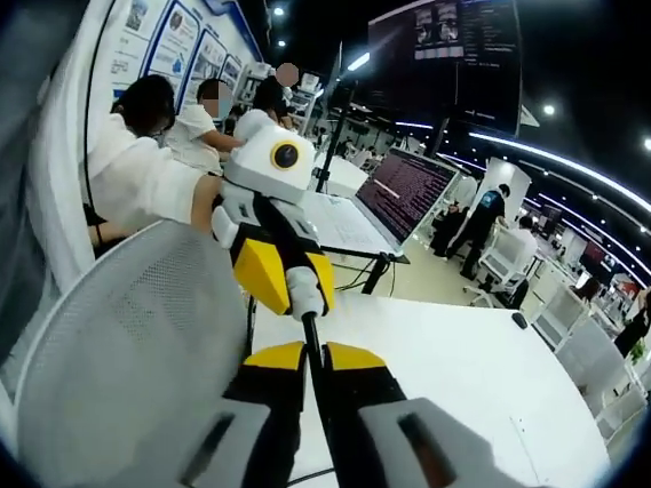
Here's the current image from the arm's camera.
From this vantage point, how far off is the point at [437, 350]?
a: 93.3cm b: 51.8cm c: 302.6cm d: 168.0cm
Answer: b
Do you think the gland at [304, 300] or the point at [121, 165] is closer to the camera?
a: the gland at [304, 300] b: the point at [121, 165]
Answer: a
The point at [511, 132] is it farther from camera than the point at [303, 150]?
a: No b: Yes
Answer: b
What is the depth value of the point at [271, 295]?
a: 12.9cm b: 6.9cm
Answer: a
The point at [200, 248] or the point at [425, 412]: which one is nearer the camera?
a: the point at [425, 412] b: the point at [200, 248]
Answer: a
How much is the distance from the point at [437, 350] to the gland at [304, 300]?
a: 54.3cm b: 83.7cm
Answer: a
